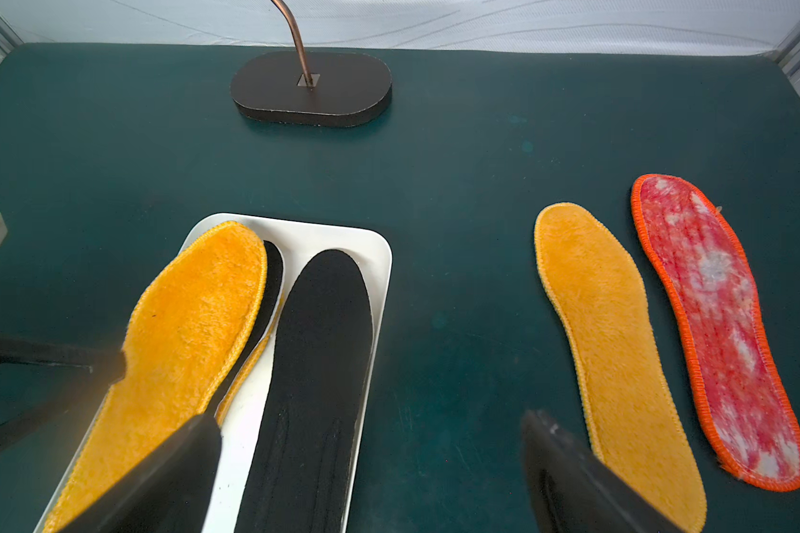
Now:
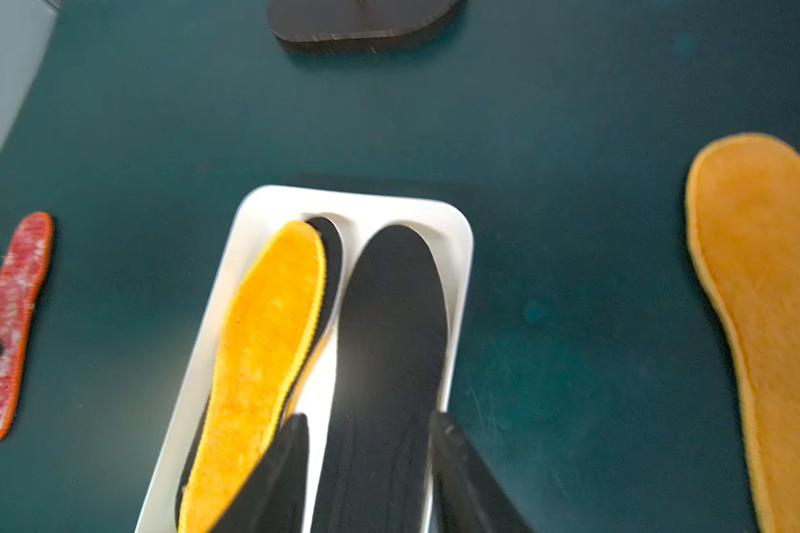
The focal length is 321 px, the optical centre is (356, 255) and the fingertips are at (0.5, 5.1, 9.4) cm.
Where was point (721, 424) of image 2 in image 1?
[567, 391]
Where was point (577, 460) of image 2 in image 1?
[473, 436]
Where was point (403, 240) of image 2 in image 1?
[338, 261]
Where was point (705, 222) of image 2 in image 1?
[546, 255]
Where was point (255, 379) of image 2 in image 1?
[174, 379]
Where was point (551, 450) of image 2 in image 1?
[454, 431]
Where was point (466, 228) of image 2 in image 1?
[388, 253]
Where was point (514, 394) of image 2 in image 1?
[425, 387]
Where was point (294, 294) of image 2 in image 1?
[230, 295]
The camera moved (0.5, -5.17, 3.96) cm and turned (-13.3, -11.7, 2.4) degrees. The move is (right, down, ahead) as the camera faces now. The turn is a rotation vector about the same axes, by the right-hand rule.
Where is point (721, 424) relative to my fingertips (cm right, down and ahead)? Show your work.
Same point in image 1: (567, 391)
Lens distortion: small
With the camera's turn undone = (567, 391) rotated by (13.3, 11.7, -2.4) degrees = (661, 314)
Shift in y = 314 - 424 = -110 px
Pixels from centre = 314 - 255 = 59 px
Depth = (focal length * move down - pixels from centre * move ahead) / shift = (321 * (-5.17) - 59 * 3.96) / (-110) = (-1659.57 - 233.64) / (-110) = -1893.21 / (-110) = 17.2 cm
Right of the camera ~ 19.6 cm
Down from the camera ~ 8.5 cm
Offset = (right, down, depth) - fingertips = (19.6, 8.5, 17.2) - (0.5, 5.1, 9.4) = (19.1, 3.4, 7.8) cm
Between the fingers? no
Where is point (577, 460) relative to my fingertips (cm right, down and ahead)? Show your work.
Same point in image 1: (473, 436)
Lens distortion: small
With the camera's turn undone = (473, 436) rotated by (13.3, 11.7, -2.4) degrees = (544, 354)
Shift in y = 354 - 460 = -106 px
Pixels from centre = 354 - 255 = 99 px
Depth = (focal length * move down - pixels from centre * move ahead) / shift = (321 * (-5.17) - 99 * 3.96) / (-106) = (-1659.57 - 392.04) / (-106) = -2051.61 / (-106) = 19.4 cm
Right of the camera ~ 13.4 cm
Down from the camera ~ 11.6 cm
Offset = (right, down, depth) - fingertips = (13.4, 11.6, 19.4) - (0.5, 5.1, 9.4) = (12.9, 6.5, 10.0) cm
Between the fingers? no
